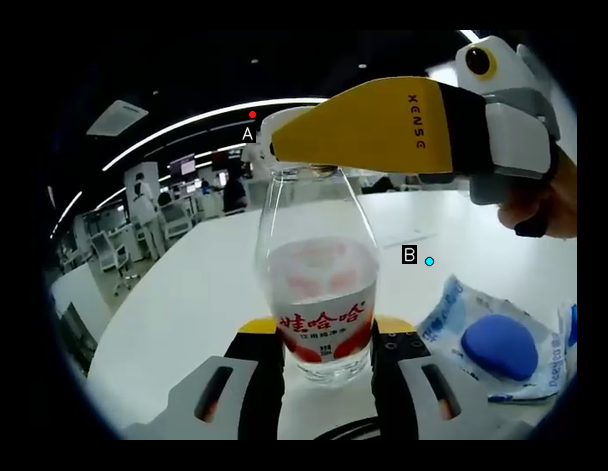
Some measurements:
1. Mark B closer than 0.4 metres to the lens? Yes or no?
Yes.
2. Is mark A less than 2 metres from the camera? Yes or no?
No.
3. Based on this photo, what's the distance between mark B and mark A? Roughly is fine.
5.09 metres.
